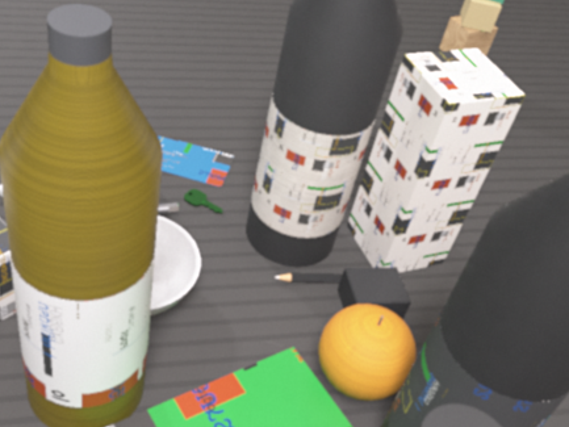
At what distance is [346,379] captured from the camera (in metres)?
0.549

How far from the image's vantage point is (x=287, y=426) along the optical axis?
54.2 centimetres

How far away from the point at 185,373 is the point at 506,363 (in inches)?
10.45

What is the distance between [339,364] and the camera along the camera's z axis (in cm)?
54.9

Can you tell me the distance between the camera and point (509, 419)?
43.6cm

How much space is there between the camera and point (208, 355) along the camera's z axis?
590 millimetres

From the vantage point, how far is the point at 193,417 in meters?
0.533

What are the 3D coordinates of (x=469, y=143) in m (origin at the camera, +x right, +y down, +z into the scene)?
(0.151, -0.057, 0.601)

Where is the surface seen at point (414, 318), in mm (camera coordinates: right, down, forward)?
(117, 95, 661)

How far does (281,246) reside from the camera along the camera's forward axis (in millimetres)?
663

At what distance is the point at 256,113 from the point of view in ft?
2.776

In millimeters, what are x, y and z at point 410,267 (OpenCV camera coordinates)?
(120, 52, 700)

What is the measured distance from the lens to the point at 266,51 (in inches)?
37.36
